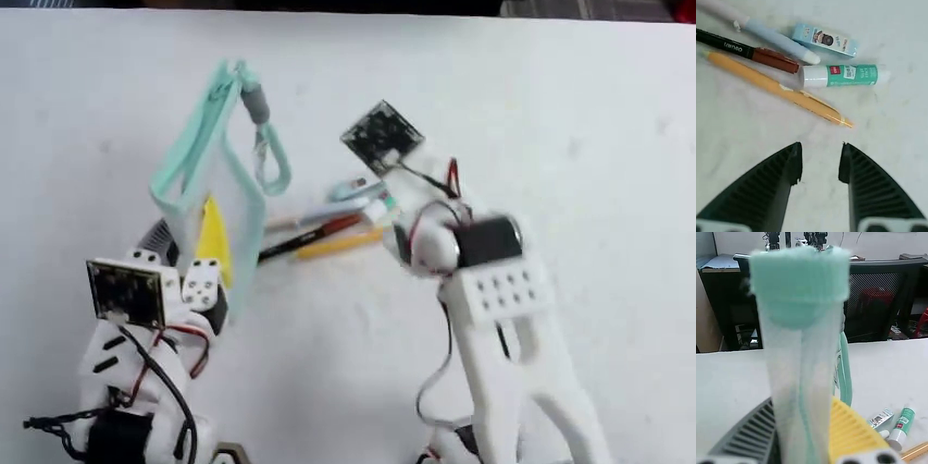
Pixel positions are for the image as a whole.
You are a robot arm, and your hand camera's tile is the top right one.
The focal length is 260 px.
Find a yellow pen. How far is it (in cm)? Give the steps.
Position in the image: (777, 87)
Edge pixels: (703, 52), (852, 123)
Span in pixels = sqrt((852 - 703)**2 + (123 - 52)**2) = 165 px
Actual span ~ 15.6 cm
Distance from the camera = focal length * actual span / span in pixels = 260 * 15.6 / 165 = 24.6 cm
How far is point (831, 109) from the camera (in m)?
0.259
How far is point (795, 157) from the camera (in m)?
0.125
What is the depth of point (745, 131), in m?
0.237
